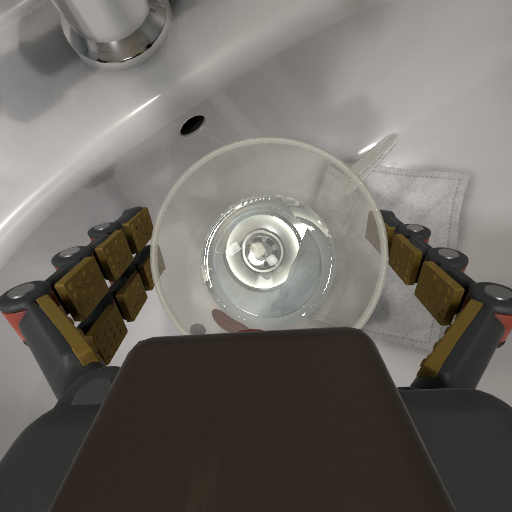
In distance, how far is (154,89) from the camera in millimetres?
130

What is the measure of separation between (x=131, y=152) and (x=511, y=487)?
0.17 meters

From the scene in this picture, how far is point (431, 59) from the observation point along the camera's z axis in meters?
0.17

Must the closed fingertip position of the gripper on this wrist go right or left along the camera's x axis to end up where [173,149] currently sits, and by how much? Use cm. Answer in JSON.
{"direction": "left", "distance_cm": 5.2}

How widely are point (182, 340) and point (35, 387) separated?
20.0cm

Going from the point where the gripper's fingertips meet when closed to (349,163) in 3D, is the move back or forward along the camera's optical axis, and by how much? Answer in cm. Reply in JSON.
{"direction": "forward", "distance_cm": 6.1}

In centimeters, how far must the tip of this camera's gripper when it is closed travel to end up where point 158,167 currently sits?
7.4

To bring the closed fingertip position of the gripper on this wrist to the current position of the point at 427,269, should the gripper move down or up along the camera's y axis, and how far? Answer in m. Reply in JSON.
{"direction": "down", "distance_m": 0.021}

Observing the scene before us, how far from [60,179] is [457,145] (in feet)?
0.85

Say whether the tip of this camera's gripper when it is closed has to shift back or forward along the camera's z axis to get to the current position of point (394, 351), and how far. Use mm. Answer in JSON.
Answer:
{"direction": "forward", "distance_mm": 39}

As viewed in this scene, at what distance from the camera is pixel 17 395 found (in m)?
0.16

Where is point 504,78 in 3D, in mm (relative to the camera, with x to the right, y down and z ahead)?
(157, -112, 166)

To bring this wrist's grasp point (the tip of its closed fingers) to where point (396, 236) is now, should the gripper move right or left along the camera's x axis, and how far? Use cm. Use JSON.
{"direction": "right", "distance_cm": 6.7}

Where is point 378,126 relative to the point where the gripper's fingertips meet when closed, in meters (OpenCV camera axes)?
(0.095, -0.088, 0.043)

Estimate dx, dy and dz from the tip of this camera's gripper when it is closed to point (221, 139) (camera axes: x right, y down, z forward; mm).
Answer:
(-26, -61, 6)

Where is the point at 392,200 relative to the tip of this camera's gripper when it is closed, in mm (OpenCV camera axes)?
(114, -32, 57)

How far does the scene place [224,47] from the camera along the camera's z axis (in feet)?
0.43

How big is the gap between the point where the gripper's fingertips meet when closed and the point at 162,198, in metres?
0.08

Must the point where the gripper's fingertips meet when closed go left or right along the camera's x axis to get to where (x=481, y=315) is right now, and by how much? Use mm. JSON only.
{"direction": "right", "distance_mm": 67}

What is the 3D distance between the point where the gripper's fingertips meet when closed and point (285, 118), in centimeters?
8.7
